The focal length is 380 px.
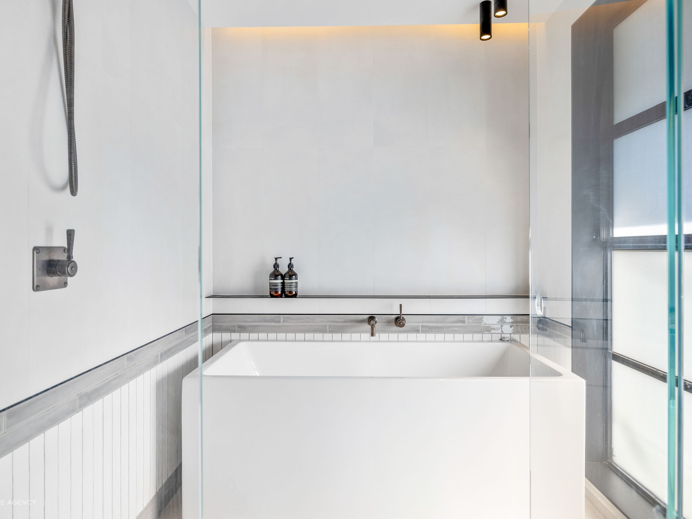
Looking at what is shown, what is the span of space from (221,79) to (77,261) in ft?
5.11

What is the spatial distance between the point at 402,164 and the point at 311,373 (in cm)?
130

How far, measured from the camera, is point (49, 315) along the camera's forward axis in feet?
3.28

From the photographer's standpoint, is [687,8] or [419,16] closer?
[687,8]

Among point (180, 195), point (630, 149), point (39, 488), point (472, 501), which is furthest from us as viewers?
point (180, 195)

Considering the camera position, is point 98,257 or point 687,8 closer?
point 687,8

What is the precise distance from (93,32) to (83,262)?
725 mm

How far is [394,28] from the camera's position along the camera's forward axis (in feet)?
7.20

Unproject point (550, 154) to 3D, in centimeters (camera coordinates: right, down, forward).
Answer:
(24, -12, 45)

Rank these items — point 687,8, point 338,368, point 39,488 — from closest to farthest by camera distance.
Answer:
1. point 687,8
2. point 39,488
3. point 338,368

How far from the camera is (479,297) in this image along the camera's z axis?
2141 millimetres

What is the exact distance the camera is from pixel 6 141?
2.86ft

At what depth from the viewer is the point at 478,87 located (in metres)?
2.20

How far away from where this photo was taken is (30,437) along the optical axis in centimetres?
93

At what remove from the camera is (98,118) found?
121 cm

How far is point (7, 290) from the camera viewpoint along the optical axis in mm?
872

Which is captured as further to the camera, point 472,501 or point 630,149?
point 472,501

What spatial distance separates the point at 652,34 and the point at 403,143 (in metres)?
2.01

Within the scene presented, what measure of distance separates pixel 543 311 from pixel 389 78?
2078 millimetres

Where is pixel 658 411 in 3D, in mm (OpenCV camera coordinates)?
(224, 109, 273)

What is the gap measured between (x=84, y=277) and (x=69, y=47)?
2.09 ft

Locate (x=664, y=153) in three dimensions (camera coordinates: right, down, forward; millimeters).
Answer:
(215, -72, 256)

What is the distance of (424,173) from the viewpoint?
2216mm
